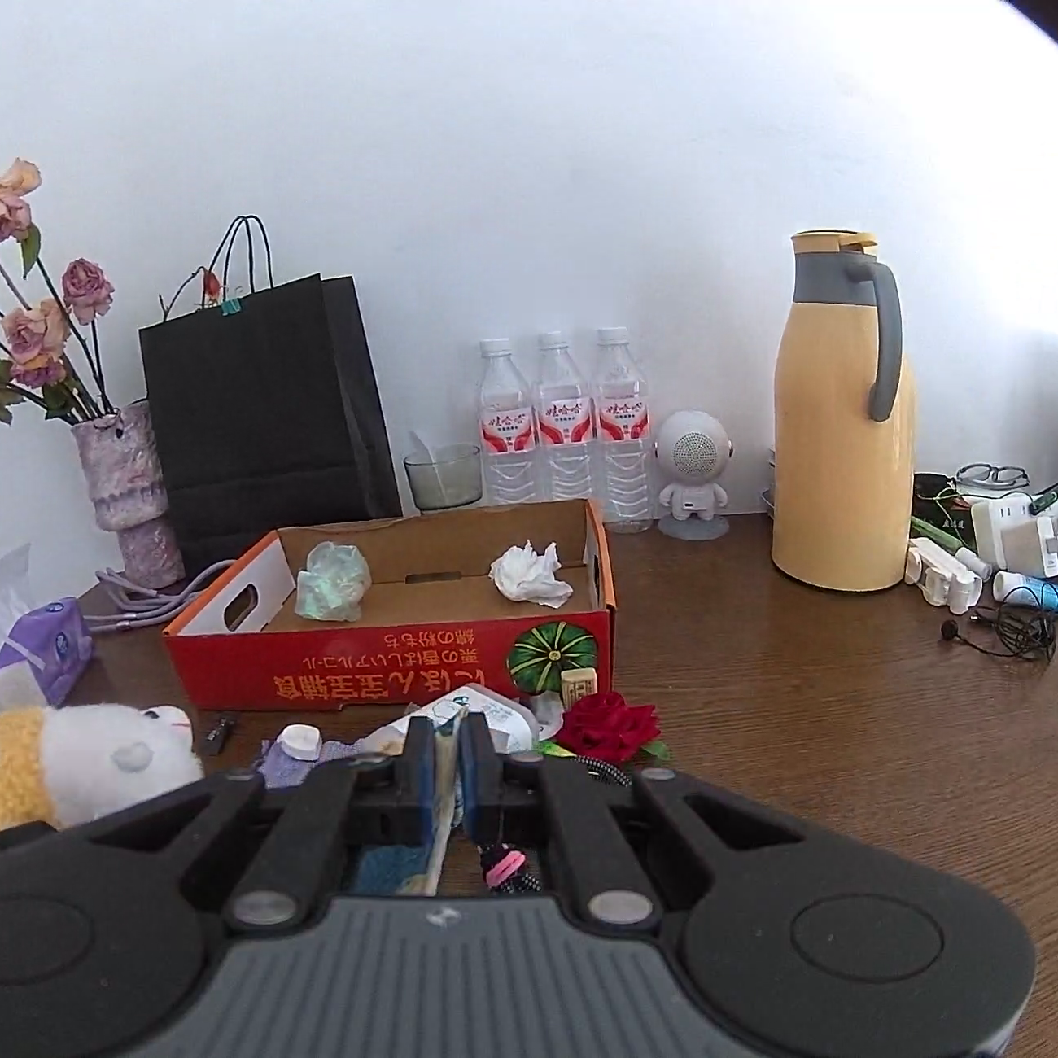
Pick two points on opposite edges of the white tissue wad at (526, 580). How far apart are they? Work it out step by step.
True size ≈ 5.7 cm
Edges: (500, 590), (559, 568)
Size in pixels = sqrt((559 - 500)^2 + (590 - 568)^2) = 63 px
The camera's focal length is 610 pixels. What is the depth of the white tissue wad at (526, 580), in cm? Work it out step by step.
Distance from the camera = focal length * true size / size in pixels = 610 * 5.7 / 63 = 55.2 cm
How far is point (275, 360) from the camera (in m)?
0.576
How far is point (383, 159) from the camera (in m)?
0.560
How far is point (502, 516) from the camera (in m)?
0.574
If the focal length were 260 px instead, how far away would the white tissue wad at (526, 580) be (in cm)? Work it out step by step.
Distance from the camera = focal length * true size / size in pixels = 260 * 5.7 / 63 = 23.5 cm
